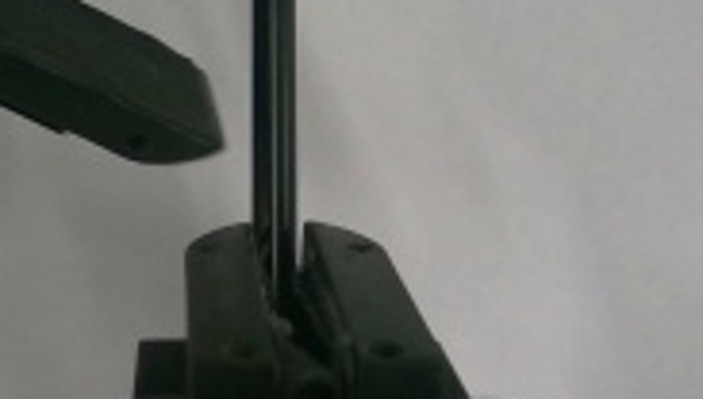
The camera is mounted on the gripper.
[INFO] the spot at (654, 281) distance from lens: 7.4 inches
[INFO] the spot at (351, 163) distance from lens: 7.8 inches
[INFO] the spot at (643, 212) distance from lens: 7.5 inches
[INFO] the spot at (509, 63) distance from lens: 7.9 inches
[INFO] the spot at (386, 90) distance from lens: 7.9 inches
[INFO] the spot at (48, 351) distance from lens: 7.7 inches
